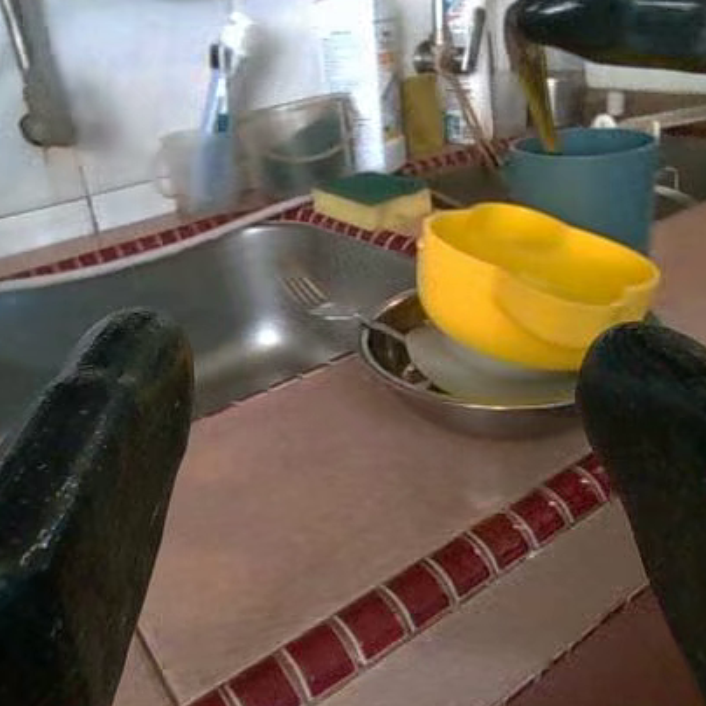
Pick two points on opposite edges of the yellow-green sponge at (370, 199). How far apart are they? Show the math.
Real span ≈ 11.6 cm
Edges: (311, 192), (432, 208)
Apparent span = √((432 − 311)² + (208 − 192)²) = 122 px
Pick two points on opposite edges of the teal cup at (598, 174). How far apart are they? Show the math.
Real span ≈ 8.1 cm
Edges: (519, 141), (654, 197)
Apparent span = √((654 − 519)² + (197 − 141)²) = 146 px
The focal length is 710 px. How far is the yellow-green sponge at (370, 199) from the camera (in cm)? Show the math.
Distance = focal length × real span ÷ apparent span = 710 × 11.6 ÷ 122 = 67.5 cm
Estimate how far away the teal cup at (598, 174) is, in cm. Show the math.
Distance = focal length × real span ÷ apparent span = 710 × 8.1 ÷ 146 = 39.4 cm
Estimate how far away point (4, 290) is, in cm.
59.1
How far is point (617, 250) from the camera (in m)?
0.353
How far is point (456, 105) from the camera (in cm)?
88.8
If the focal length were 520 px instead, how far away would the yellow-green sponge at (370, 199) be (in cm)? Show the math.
Distance = focal length × real span ÷ apparent span = 520 × 11.6 ÷ 122 = 49.4 cm
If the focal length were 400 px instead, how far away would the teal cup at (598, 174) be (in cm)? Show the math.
Distance = focal length × real span ÷ apparent span = 400 × 8.1 ÷ 146 = 22.2 cm
